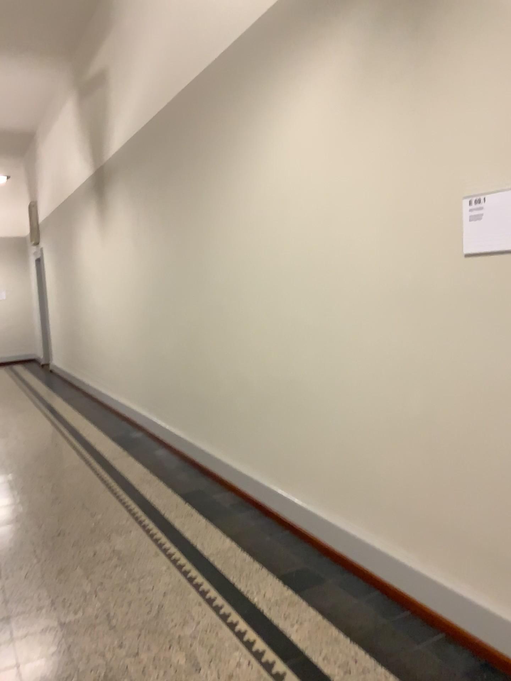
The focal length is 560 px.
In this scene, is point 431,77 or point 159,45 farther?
point 159,45

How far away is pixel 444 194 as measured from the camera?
216 centimetres

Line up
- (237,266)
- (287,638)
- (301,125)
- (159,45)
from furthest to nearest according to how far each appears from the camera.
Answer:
(159,45) > (237,266) > (301,125) > (287,638)

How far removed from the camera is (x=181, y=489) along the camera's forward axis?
4262 mm

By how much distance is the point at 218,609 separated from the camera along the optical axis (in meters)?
2.62

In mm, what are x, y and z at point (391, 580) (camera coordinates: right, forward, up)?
(621, 2564, -1121)

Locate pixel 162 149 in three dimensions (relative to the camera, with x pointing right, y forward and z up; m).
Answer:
(-0.79, 4.87, 1.59)

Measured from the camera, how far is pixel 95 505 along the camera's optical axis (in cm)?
403

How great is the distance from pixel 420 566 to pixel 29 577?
80.3 inches

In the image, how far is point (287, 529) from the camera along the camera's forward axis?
338 centimetres

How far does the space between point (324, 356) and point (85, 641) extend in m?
1.71

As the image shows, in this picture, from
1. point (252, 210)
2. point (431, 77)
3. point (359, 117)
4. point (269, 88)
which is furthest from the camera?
point (252, 210)

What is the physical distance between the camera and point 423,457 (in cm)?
237

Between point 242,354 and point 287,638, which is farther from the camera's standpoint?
point 242,354

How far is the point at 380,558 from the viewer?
2.62m

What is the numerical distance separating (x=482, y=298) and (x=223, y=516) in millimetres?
2354

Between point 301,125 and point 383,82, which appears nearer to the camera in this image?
point 383,82

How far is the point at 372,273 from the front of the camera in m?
2.57

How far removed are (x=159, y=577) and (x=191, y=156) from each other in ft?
9.66

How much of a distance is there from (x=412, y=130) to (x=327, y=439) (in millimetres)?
1575

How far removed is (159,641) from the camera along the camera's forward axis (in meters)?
2.40

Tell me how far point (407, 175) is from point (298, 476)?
181cm

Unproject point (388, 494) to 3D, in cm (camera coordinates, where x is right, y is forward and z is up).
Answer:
(62, 259, -74)
